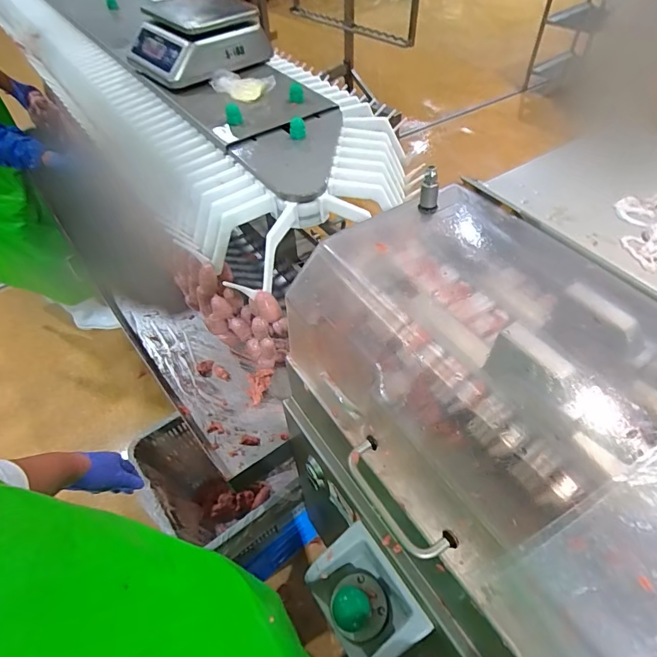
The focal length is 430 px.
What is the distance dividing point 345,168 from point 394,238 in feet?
1.151

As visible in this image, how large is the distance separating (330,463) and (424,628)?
23.0 centimetres

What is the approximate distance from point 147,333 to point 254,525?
521 millimetres

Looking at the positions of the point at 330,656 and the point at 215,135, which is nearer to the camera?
the point at 215,135

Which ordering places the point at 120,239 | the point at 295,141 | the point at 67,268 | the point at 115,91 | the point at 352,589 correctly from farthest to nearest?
the point at 67,268
the point at 120,239
the point at 115,91
the point at 295,141
the point at 352,589

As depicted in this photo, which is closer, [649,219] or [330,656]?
[649,219]

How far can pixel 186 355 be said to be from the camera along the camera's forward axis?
102.4cm

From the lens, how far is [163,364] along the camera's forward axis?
1.009m

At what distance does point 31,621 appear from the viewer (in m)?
0.212

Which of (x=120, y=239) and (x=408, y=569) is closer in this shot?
(x=408, y=569)

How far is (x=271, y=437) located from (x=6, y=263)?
145.6 centimetres

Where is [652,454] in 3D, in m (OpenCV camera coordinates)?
(0.233, 0.091, 0.298)

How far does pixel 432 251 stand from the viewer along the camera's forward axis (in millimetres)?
531

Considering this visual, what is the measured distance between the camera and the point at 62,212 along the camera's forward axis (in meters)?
1.448

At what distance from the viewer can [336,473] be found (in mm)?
609

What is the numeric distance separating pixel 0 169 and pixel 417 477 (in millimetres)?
1610

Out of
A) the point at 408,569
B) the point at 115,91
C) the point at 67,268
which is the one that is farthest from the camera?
the point at 67,268

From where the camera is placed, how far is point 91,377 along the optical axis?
1.822 meters

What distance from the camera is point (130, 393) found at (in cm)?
176.9

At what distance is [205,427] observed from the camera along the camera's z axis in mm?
908

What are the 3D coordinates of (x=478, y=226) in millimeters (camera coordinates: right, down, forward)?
(180, -121, 509)

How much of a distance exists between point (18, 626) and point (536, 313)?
51.6 cm

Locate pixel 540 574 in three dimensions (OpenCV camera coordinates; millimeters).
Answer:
(155, 180, 303)
